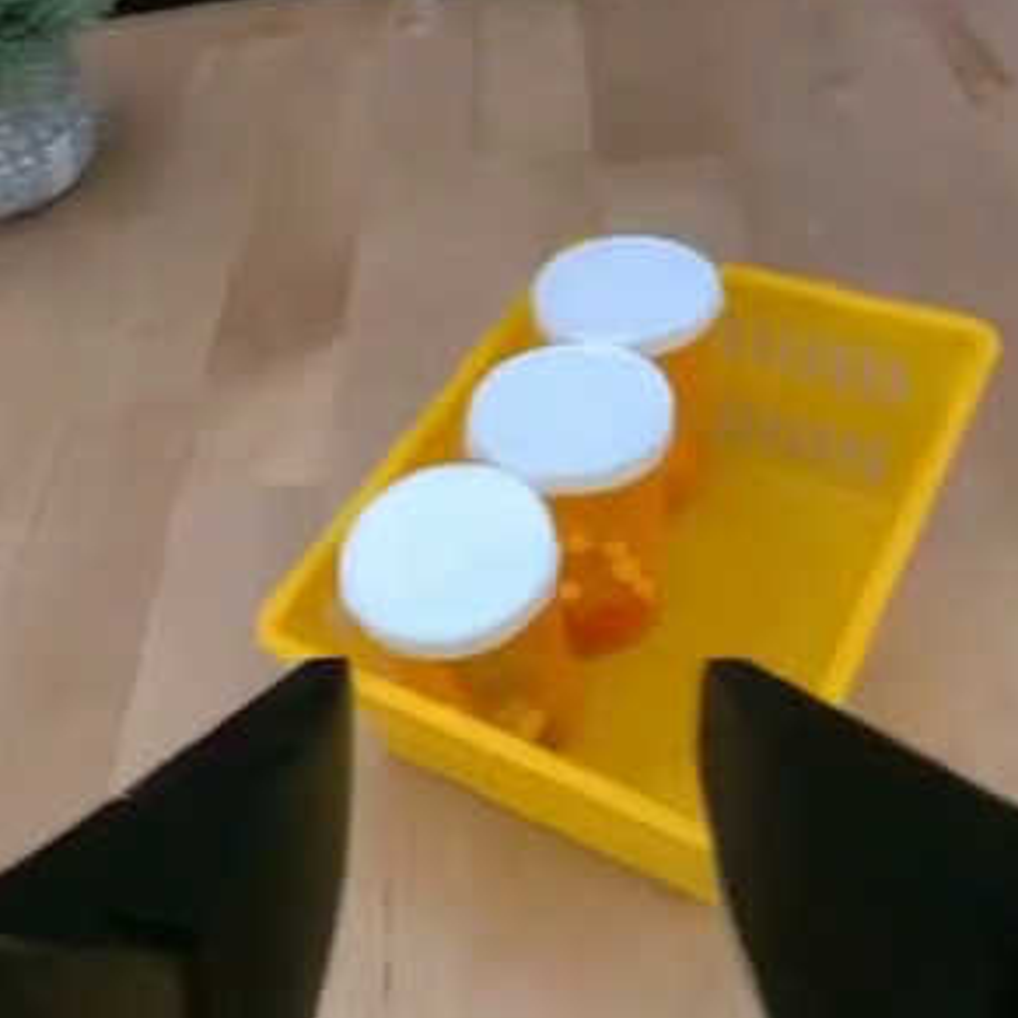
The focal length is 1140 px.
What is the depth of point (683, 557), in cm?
29.7
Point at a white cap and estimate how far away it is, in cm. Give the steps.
Location: (453, 540)
Endpoints: (341, 563), (557, 563)
Span in pixels = 557 − 341 = 216 px
True span ≈ 4.1 cm
Depth = focal length × true span / span in pixels = 1140 × 4.1 / 216 = 21.6 cm
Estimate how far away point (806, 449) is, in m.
0.299
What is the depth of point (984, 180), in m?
0.388
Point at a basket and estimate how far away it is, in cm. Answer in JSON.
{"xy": [851, 383], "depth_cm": 28.2}
